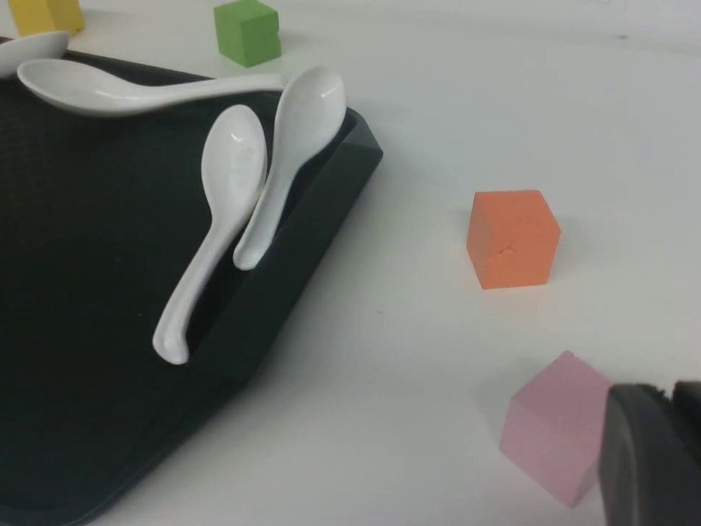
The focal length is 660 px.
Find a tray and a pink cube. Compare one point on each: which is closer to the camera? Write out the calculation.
Tray: at (25, 256), depth ≈ 32.4 cm
Pink cube: at (550, 431), depth ≈ 22.4 cm
Depths: 22.4 < 32.4
Closer to the camera: pink cube
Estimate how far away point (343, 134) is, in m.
0.41
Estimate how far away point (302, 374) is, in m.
0.28
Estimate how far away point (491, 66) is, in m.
0.50
